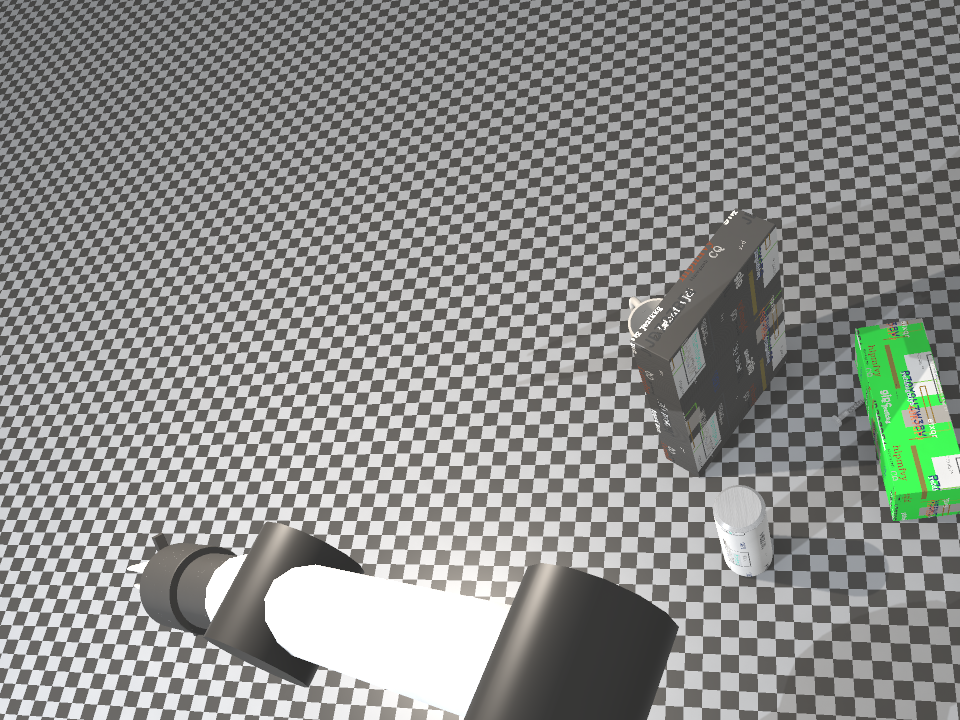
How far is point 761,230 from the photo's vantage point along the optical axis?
1076mm

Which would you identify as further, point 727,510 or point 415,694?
point 727,510

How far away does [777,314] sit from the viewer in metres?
1.196

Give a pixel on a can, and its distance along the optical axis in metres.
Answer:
(743, 530), 1.057 metres

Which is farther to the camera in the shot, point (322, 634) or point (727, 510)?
point (727, 510)

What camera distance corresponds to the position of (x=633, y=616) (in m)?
0.529

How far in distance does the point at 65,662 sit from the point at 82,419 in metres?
0.378

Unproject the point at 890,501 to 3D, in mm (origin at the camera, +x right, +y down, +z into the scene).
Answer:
(450, 155, 1145)

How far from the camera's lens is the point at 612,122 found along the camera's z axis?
5.206 ft

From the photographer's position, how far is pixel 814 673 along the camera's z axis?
1091 mm

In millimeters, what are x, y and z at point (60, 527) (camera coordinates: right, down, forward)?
(-594, 237, 1479)

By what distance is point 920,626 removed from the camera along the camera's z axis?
1086 millimetres

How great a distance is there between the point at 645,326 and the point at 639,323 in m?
0.248

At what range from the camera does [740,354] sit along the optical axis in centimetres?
116.4

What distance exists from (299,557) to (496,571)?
0.509 meters

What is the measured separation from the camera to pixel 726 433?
1.244m

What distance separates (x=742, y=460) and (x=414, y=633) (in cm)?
71.5

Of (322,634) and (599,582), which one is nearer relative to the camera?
(599,582)
